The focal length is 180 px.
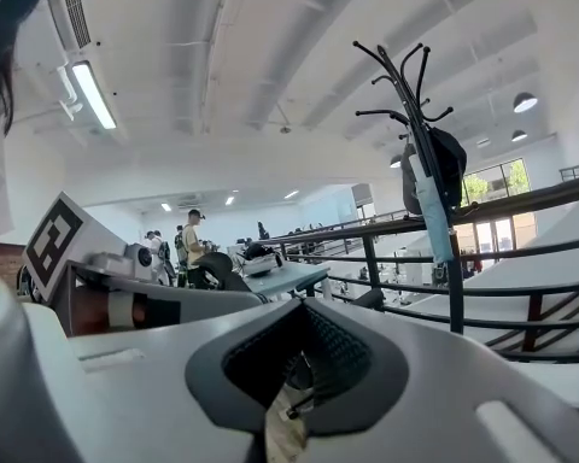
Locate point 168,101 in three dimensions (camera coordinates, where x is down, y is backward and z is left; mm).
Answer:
(-1944, -2150, 1940)

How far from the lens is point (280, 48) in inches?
71.43

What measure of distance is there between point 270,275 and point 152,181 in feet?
10.863

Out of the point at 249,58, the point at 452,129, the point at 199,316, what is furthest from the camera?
the point at 452,129

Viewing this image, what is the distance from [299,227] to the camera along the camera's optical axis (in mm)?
5935

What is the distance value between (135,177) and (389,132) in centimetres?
612.0

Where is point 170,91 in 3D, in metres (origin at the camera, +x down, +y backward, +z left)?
(-1.986, -1.966, 1.797)

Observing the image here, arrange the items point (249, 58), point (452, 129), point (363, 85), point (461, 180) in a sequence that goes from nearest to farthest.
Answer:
point (461, 180) → point (249, 58) → point (363, 85) → point (452, 129)

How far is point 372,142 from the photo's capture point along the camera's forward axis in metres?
4.722

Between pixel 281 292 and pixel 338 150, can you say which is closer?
pixel 281 292

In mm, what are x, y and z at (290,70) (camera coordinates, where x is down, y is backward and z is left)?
(-2530, -2245, 34)

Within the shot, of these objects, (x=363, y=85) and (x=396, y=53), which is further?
(x=363, y=85)

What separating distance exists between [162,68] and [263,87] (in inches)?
63.36

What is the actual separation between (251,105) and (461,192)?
354.4 cm

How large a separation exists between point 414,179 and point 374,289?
1.649 feet

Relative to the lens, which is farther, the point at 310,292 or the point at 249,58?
the point at 249,58

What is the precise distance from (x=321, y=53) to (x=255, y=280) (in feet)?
10.411

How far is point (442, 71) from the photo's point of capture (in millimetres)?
1963

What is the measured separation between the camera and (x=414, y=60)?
1.961 meters

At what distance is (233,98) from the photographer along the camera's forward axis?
2610 mm

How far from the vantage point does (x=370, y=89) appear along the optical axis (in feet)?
9.157

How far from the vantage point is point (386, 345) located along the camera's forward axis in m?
0.059

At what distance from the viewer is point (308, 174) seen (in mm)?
4342
